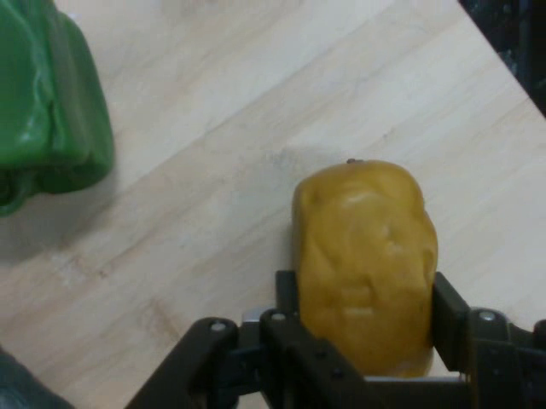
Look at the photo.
### Say the depth of the spot at pixel 339,288. (Unit: centimeters)
15.3 cm

### Roughly how far is the spot at pixel 364,156 from the spot at pixel 172,370 in the actual scene, in centimeters?
16.0 cm

### From the spot at pixel 424,279, how far is the spot at pixel 28,145, in centimeters?
13.9 cm

